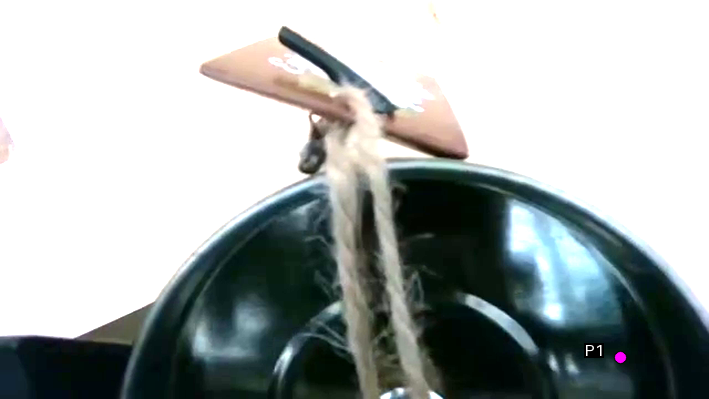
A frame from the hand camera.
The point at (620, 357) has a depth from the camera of 6.7cm.
